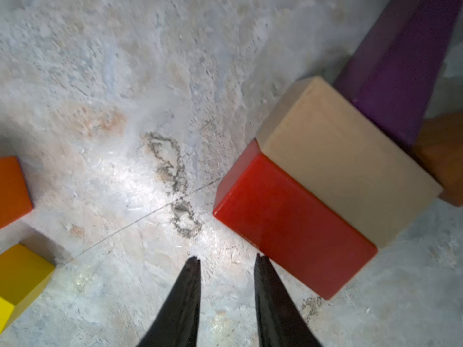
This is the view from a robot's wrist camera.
Query: What is the lateral distance, with direction, from the gripper tips to the purple wedge located at <403, 54> in cm?
Result: right: 5.9 cm
Query: Going by the picture from the wrist, should the gripper shift up or shift down to point at the purple wedge located at <403, 54>?
Result: up
Query: Please estimate how far the purple wedge located at <403, 54> lies ahead of the gripper tips along its pointing axis. In cm, please.
Result: 1.7 cm
